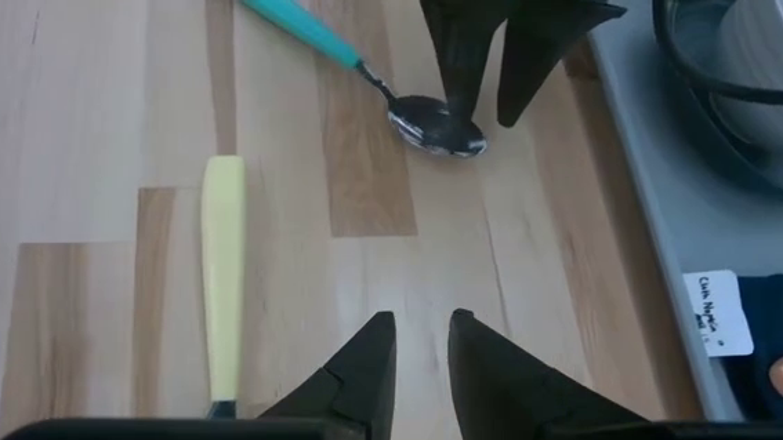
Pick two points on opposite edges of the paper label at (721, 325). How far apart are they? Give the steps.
True span ≈ 5.0 cm
Opposite edges: (708, 270), (729, 356)
Span in pixels = √((729 − 708)² + (356 − 270)²) = 89 px
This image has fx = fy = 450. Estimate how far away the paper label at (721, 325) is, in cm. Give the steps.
Distance = focal length × true span ÷ span in pixels = 450 × 5.0 ÷ 89 = 25.3 cm
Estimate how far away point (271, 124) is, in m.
0.234
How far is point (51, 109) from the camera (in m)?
0.204
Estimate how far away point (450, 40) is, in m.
0.216
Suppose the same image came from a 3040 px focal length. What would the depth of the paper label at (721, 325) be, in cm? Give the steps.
Distance = focal length × true span ÷ span in pixels = 3040 × 5.0 ÷ 89 = 170.8 cm
